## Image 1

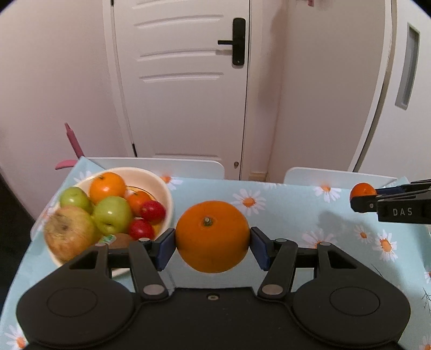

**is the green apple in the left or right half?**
left

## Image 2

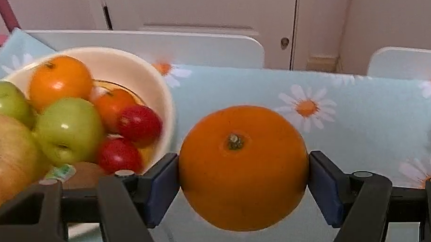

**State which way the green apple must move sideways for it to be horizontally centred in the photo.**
right

